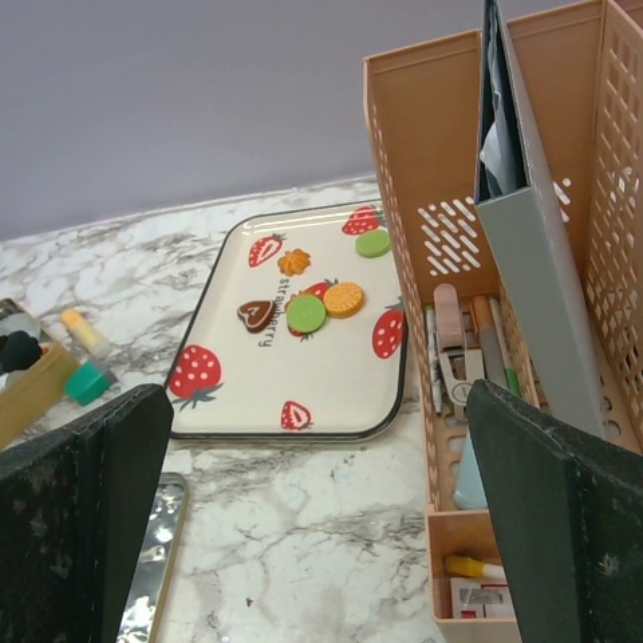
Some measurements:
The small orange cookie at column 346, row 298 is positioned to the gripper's right.
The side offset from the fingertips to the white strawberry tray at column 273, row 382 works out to six centimetres to the left.
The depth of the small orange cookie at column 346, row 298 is fifty-nine centimetres.
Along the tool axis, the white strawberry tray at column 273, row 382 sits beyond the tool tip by twenty-three centimetres.
